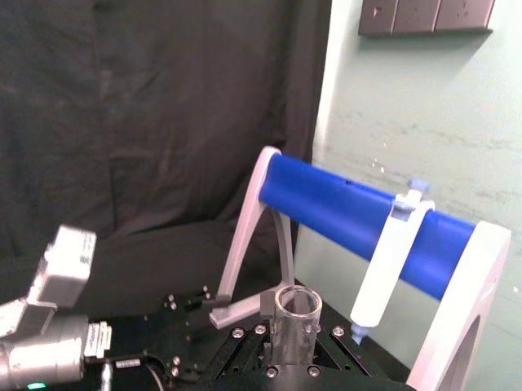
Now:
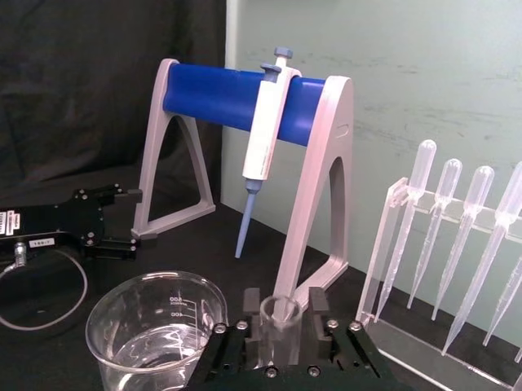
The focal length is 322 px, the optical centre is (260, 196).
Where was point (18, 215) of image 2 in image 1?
[110, 330]
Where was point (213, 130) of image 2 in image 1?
hidden
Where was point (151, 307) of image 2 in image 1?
out of view
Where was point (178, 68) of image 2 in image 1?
[280, 160]
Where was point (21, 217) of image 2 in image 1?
[112, 334]
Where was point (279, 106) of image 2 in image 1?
[407, 248]
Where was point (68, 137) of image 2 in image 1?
[159, 195]
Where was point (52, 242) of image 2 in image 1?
[138, 363]
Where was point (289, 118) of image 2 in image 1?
[417, 258]
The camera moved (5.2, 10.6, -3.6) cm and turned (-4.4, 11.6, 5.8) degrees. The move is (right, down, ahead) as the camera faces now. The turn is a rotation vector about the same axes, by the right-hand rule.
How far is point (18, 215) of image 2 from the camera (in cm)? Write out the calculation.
In image 1: (110, 330)
Lens distortion: small
Corrected for the turn = (110, 330) rotated by (4.4, -11.6, -5.8) degrees = (43, 335)
Disparity in y = 335 − 215 = 120 px
Pixels from centre = 335 − 196 = 139 px
Depth = (focal length × move down − pixels from centre × move ahead) ÷ disparity = (322 × 10.6 − 139 × (-3.6)) ÷ 120 = (3413.2 − (-500.4)) ÷ 120 = 3913.6 ÷ 120 = 32.6 cm
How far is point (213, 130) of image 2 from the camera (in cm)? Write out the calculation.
In image 1: hidden, so can't triangulate
Depth by eye ≈ 92.7 cm
